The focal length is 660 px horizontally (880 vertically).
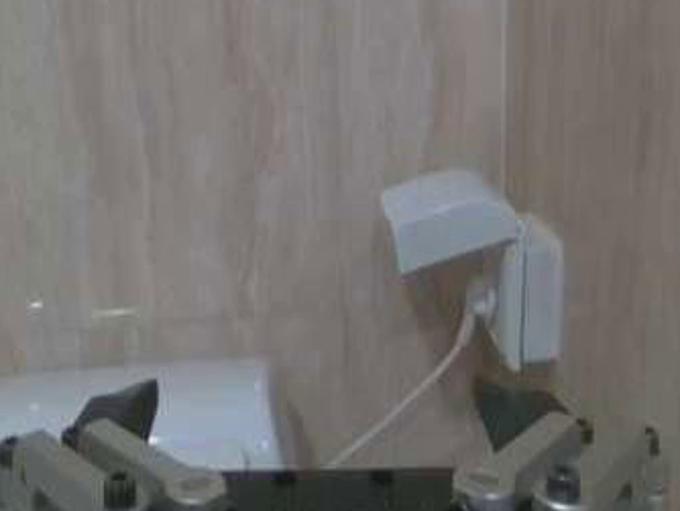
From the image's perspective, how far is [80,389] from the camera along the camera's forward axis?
23.92 inches

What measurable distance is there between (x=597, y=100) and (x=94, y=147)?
47.5cm

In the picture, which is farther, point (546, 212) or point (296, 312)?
point (296, 312)

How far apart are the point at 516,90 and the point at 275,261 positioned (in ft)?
0.916

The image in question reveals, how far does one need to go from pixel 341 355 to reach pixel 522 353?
209mm

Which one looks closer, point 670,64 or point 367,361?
point 670,64

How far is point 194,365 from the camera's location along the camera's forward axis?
66.3 centimetres

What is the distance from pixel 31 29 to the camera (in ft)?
2.081

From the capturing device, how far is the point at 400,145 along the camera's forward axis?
2.287ft

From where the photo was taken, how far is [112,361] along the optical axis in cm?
70.9

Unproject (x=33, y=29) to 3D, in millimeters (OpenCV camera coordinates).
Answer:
(-309, -170, 635)

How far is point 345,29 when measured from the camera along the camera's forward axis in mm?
670

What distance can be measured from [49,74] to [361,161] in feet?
1.073

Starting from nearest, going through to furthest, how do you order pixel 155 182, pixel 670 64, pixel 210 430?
pixel 670 64
pixel 210 430
pixel 155 182

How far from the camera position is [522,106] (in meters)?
0.652

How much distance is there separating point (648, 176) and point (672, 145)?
0.096 ft

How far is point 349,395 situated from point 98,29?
39.4 centimetres

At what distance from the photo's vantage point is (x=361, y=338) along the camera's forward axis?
730mm

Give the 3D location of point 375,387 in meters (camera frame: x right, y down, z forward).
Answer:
(0.037, 0.108, 0.740)

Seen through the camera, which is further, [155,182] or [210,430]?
[155,182]

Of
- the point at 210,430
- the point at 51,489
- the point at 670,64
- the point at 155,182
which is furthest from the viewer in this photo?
the point at 155,182

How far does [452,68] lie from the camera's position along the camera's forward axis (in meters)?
0.687

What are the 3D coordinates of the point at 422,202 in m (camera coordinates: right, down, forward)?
(0.073, -0.037, 0.606)
